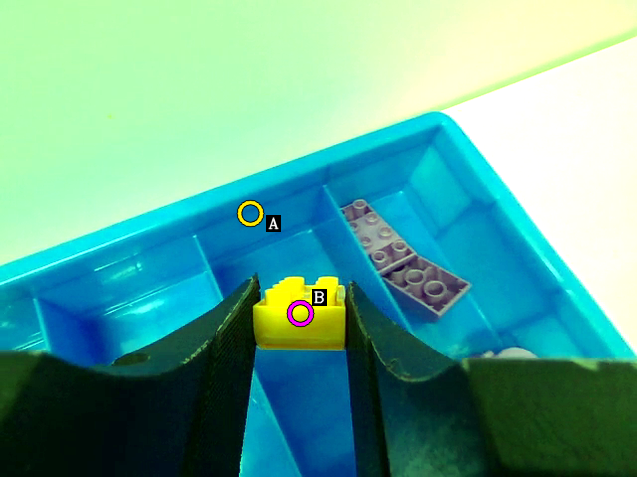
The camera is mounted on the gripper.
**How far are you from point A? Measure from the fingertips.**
3.5 in.

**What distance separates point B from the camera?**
5.0 in.

